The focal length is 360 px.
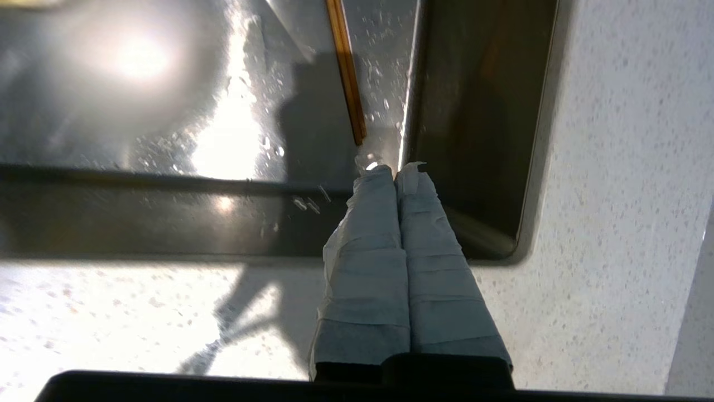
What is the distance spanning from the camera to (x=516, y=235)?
0.252 meters

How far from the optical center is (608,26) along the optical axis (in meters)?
0.225

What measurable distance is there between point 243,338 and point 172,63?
29.8cm

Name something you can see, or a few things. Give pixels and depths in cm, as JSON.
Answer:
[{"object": "chopsticks", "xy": [346, 67], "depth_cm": 40.3}]

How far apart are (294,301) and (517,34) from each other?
0.245 m

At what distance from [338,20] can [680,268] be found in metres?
0.388

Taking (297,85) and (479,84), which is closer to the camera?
(479,84)

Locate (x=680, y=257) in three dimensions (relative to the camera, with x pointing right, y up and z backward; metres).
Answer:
(0.246, -0.042, -0.272)

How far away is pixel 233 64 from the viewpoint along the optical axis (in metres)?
0.377

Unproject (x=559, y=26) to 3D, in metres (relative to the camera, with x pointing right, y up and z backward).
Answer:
(0.128, 0.112, -0.226)

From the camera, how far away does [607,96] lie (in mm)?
234

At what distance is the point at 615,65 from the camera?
231mm

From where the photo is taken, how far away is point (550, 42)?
23.3 cm

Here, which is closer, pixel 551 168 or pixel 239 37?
pixel 551 168

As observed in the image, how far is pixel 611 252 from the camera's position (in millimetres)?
257

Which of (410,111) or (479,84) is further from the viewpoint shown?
(410,111)

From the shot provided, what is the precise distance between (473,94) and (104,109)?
35.7cm

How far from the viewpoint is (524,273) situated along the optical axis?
0.242 meters
